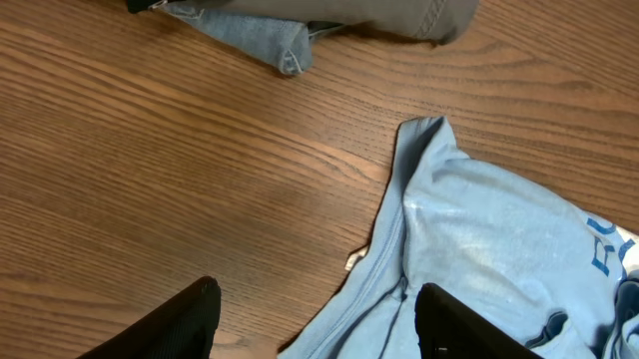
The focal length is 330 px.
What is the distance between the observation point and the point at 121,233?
235 mm

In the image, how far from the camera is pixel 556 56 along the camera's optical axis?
0.837 feet

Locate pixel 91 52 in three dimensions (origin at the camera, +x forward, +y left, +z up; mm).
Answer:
(223, 160, 89)

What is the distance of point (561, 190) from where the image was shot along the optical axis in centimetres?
26.5

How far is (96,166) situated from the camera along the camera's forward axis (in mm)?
229

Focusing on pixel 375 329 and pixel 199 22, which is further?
pixel 375 329

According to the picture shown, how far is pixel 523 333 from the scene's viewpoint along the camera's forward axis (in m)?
0.257

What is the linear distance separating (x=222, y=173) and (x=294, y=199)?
56 mm

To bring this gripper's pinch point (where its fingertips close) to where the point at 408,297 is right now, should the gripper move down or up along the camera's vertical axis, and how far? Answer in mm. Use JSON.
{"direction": "down", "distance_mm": 56}

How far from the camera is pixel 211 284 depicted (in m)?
0.089

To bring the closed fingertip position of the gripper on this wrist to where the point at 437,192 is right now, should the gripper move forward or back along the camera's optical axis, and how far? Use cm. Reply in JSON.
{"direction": "forward", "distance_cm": 13.3}

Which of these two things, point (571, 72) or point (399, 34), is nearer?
point (399, 34)

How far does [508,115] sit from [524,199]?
0.069 m

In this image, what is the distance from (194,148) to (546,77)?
279mm

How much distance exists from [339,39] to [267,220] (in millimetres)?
145

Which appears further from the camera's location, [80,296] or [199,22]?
[80,296]

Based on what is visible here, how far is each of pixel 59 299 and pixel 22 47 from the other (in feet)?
0.588

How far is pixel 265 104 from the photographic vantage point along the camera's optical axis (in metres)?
0.237

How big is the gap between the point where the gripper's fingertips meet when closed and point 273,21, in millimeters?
161

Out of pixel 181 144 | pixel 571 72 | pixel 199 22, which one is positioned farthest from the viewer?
pixel 571 72

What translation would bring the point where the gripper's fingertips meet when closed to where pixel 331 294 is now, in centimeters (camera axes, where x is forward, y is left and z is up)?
(15.9, -0.9, -5.6)

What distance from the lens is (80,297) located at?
0.776ft

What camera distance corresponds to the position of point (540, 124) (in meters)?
0.259

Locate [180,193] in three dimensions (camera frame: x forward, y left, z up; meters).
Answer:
(0.237, 0.103, -0.010)

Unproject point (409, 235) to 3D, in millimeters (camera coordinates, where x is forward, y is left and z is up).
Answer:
(243, -66, -42)

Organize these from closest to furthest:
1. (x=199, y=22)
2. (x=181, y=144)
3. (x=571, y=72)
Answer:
(x=199, y=22), (x=181, y=144), (x=571, y=72)

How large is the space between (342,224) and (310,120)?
0.083 m
